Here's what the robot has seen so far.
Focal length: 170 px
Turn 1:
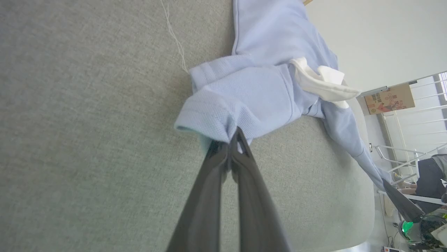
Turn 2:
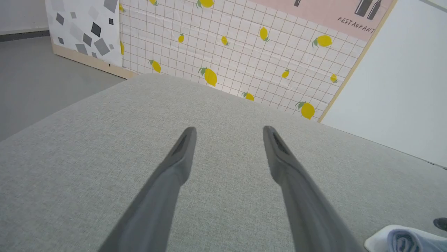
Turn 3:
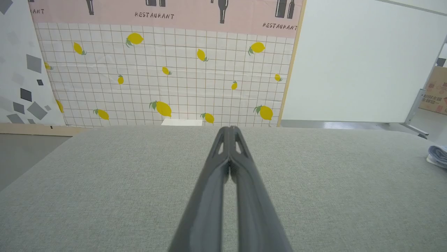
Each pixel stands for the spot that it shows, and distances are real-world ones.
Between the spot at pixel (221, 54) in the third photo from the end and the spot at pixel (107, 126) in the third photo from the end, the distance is 13 cm.
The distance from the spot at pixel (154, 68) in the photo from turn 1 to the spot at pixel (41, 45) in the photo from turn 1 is 7 cm.
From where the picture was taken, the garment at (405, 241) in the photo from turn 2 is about 20 cm away.
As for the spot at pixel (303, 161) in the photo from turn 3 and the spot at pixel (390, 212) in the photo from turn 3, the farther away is the spot at pixel (303, 161) in the photo from turn 3.
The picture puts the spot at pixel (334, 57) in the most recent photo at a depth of 109 cm.
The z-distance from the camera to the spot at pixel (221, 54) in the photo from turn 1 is 19 cm.
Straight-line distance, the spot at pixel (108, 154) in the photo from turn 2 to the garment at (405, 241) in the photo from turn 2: 40 cm.
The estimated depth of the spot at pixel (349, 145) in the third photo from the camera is 42 cm.
